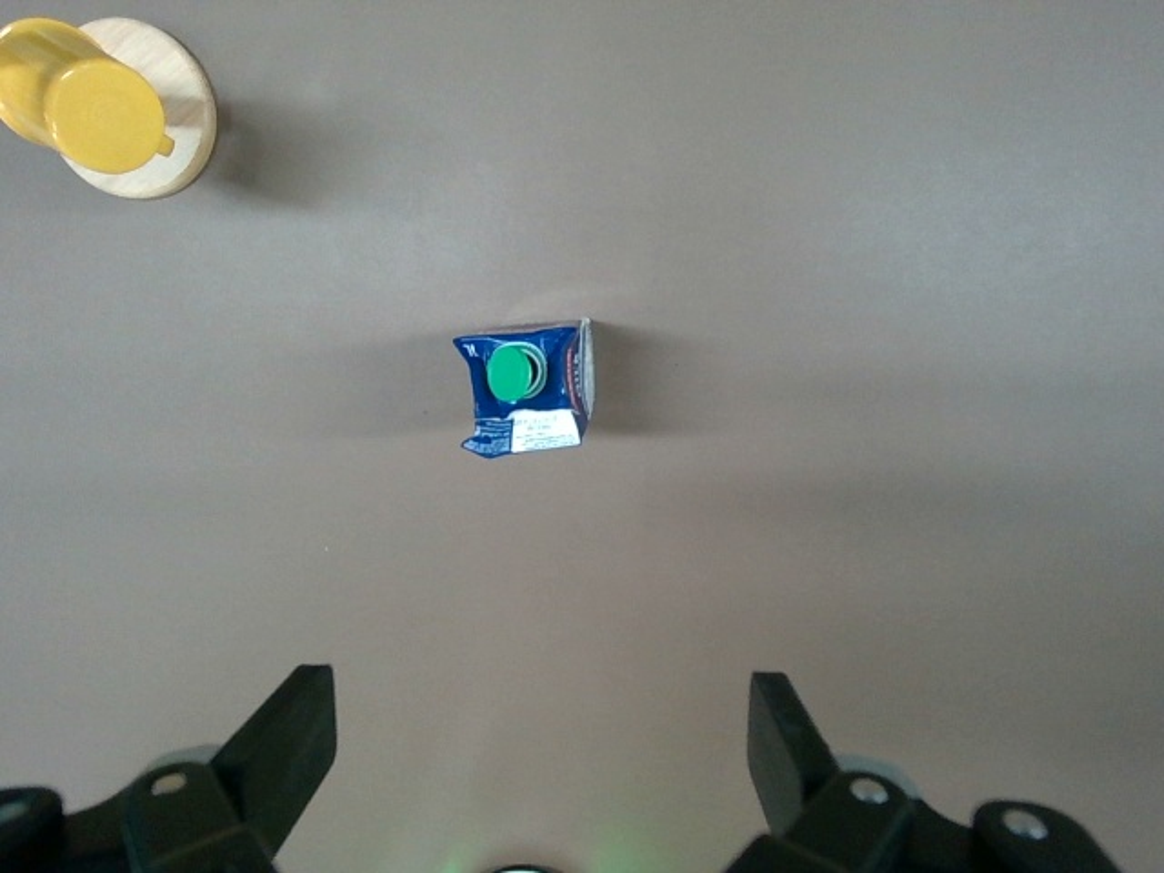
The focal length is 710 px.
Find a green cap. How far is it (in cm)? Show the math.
Location: (515, 368)
Edge pixels: (486, 372), (546, 372)
Apparent span = 546 - 486 = 60 px
Real span: about 3.3 cm
Distance = focal length * real span / apparent span = 710 * 3.3 / 60 = 39.0 cm
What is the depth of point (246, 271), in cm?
57.9
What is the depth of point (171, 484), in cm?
61.7
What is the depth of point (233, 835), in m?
0.087
